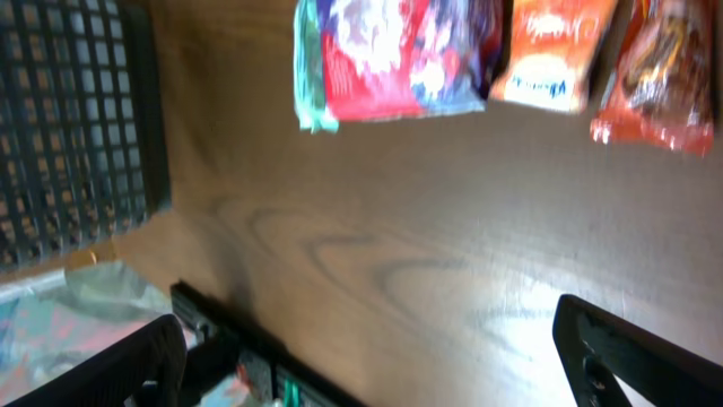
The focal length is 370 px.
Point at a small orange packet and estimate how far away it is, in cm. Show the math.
Location: (558, 26)
Edges: (512, 38), (592, 58)
Span in pixels = sqrt((592 - 512)^2 + (58 - 38)^2) = 82 px
Physical span ≈ 4.1 cm
Distance from the camera = focal length * physical span / span in pixels = 370 * 4.1 / 82 = 18.5 cm
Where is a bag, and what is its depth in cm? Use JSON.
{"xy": [395, 57], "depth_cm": 21.8}
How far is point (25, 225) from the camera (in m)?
0.456
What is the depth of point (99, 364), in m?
0.067
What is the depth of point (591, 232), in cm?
22.5
